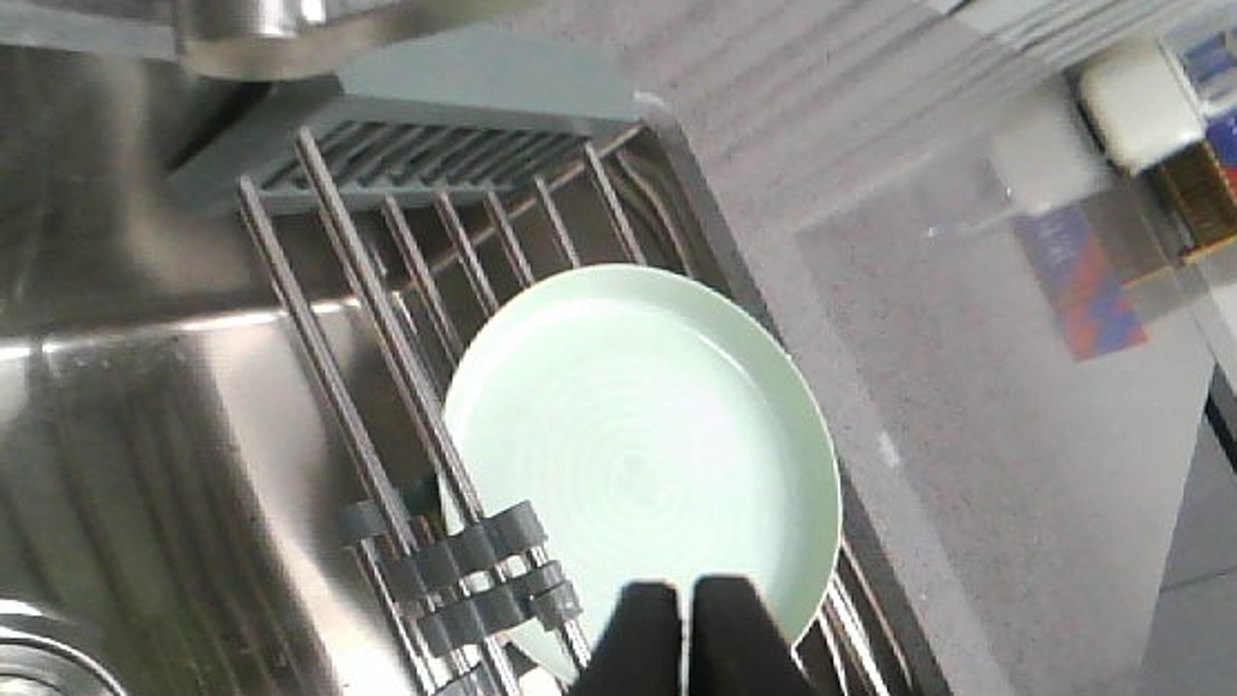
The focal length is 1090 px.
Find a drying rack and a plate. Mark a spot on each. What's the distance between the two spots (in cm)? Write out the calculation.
Drying rack: pixel (462, 585), depth ≈ 36.7 cm
Plate: pixel (620, 400), depth ≈ 48.8 cm
Gap in the image plane ≈ 7.5 cm
Depth gap = 48.8 − 36.7 = 12.1 cm
Total distance = √(gap in the image plane² + depth gap²) = √(7.5² + 12.1²) = 14.2 cm
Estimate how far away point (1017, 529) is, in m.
0.72
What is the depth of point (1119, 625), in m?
0.82
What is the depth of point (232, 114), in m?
0.36
